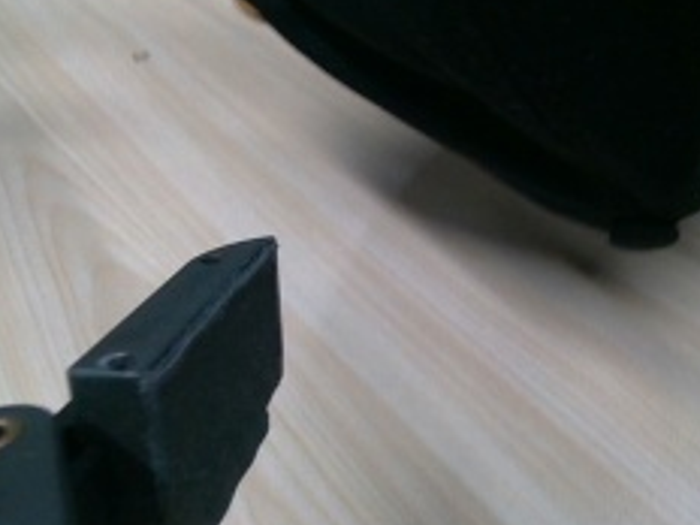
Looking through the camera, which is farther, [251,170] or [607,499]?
[251,170]

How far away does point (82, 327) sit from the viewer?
22.0 centimetres

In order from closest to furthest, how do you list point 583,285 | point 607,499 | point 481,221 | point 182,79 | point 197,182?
point 607,499 < point 583,285 < point 481,221 < point 197,182 < point 182,79

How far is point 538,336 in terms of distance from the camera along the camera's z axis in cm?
18.5

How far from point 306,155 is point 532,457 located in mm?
154

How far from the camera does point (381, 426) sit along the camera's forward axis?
175 millimetres

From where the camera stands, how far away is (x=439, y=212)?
9.06 inches

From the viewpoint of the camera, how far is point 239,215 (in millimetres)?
247

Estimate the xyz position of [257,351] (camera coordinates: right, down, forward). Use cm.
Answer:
(-1.1, 1.1, 8.8)

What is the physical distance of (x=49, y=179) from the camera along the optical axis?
11.16 inches

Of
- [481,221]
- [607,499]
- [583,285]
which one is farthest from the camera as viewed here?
[481,221]

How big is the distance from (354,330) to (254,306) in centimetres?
11.4

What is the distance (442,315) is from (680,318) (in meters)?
0.071

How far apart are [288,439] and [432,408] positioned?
38mm

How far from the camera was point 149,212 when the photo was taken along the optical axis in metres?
0.257

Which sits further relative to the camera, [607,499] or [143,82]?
[143,82]

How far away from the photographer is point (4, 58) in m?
0.374

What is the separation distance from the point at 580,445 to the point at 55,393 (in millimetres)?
146

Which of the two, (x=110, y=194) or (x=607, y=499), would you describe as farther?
(x=110, y=194)

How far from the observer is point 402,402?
0.586ft

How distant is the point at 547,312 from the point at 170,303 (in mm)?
137

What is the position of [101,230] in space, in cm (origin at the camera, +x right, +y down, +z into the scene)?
(-8.8, -1.2, 25.3)

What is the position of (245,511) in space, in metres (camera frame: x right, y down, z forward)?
(-0.024, 0.059, 0.166)
